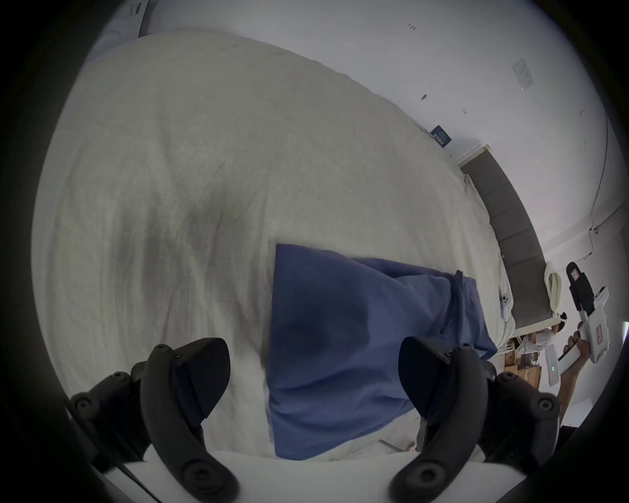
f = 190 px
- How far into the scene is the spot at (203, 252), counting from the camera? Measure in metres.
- ~0.115 m
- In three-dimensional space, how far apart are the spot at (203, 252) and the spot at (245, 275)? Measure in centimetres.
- ~3.5 cm
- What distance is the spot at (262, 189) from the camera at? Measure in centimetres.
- ~15.7 cm
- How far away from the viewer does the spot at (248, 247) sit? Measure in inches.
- ~5.3 in
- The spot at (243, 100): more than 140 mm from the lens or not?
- Yes
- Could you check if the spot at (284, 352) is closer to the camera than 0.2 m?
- Yes
